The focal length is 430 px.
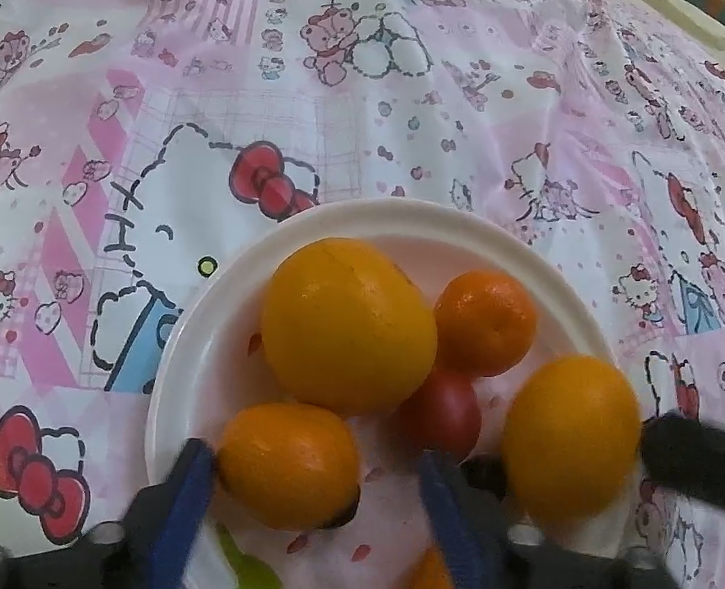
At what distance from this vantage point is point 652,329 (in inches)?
7.61

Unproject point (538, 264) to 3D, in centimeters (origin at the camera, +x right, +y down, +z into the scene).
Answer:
(8.1, -1.5, 18.7)

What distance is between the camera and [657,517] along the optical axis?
0.499ft

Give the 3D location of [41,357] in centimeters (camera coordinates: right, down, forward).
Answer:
(-11.5, 2.0, 12.1)

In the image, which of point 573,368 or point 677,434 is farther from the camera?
point 573,368

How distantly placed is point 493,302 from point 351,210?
0.068 m

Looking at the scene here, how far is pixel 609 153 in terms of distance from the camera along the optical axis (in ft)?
0.869

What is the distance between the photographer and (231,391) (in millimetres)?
145

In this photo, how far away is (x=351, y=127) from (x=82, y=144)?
13.5cm

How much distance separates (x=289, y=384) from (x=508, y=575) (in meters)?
0.089

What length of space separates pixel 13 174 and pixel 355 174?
0.545ft

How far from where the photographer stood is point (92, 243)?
0.147 m

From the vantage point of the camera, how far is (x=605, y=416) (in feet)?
0.420

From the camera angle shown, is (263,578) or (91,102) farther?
(91,102)

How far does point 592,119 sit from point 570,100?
0.074 feet

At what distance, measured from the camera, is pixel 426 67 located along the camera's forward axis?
22.8 centimetres

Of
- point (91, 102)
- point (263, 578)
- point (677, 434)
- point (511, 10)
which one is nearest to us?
point (677, 434)

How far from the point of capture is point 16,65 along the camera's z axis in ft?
0.583

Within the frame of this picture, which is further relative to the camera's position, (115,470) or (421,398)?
(421,398)

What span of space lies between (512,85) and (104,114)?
0.864 feet

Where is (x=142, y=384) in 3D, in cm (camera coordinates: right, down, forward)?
(-7.8, 3.1, 13.5)

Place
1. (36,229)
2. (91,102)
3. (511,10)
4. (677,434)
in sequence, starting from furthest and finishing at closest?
1. (511,10)
2. (91,102)
3. (36,229)
4. (677,434)

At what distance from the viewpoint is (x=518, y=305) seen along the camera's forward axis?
0.161 m
